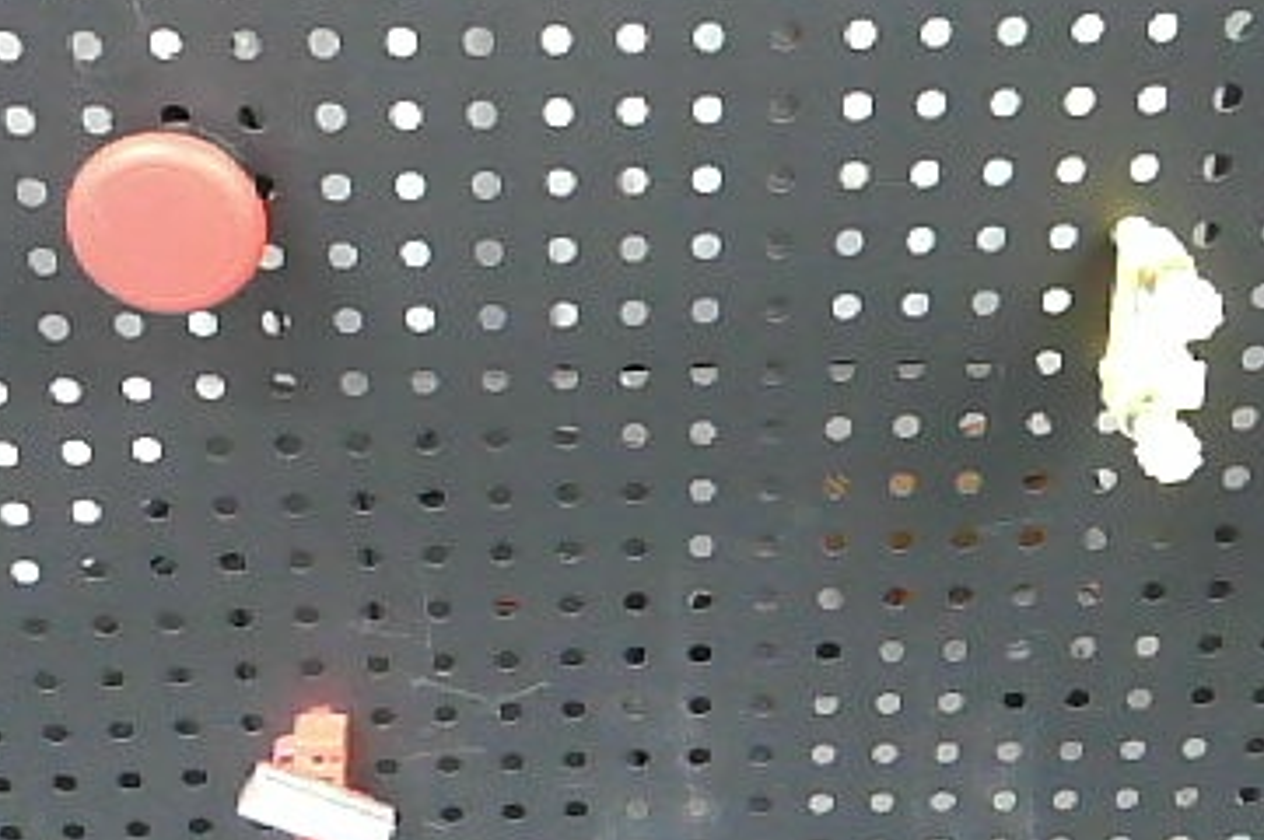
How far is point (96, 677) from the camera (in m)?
0.418
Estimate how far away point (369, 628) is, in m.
0.416
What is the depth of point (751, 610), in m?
0.420
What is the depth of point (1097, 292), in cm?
38.4
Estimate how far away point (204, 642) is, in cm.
41.6
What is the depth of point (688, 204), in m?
0.372
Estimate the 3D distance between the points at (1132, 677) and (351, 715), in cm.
19.5
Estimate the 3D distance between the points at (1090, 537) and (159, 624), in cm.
22.4
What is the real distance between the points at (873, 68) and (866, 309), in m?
0.056
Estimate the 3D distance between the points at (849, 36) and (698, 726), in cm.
17.9
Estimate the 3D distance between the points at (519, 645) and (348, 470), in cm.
6.3
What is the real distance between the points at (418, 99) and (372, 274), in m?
0.041
